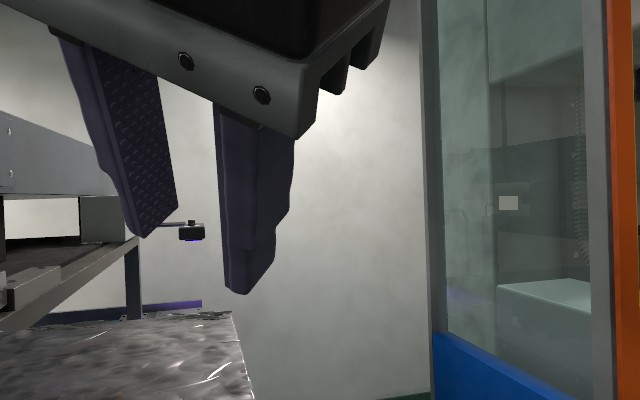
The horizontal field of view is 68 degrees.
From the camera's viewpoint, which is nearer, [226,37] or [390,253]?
[226,37]

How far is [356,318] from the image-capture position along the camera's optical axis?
252.9cm

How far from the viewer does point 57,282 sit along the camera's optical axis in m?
0.664

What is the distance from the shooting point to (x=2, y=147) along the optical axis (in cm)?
79.1

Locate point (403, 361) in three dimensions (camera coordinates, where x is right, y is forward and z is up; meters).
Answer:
(0.455, 2.597, -0.881)

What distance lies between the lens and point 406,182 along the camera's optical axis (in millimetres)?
2598

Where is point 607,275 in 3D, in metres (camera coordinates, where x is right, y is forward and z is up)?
(0.320, 0.530, -0.084)

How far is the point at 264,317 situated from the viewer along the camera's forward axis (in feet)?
7.897

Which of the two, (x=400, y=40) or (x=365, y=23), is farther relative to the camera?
(x=400, y=40)

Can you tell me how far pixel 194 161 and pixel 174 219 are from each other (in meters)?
0.297

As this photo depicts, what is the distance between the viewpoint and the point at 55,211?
85.37 inches

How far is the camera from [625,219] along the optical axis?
523 millimetres

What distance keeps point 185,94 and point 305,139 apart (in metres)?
0.628

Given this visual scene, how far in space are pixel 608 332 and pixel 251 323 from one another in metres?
2.030

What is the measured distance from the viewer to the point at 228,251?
7.12 inches

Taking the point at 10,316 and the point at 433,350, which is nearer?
the point at 10,316

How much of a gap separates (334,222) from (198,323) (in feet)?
7.042

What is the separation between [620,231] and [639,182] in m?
0.738

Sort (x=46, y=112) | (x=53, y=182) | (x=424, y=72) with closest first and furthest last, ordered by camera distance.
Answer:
(x=424, y=72) → (x=53, y=182) → (x=46, y=112)

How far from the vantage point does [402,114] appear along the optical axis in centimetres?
259.1

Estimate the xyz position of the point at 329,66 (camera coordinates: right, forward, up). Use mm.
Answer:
(2, 106, 30)

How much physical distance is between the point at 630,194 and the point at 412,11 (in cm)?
232.3

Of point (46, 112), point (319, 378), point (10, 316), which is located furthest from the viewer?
point (319, 378)
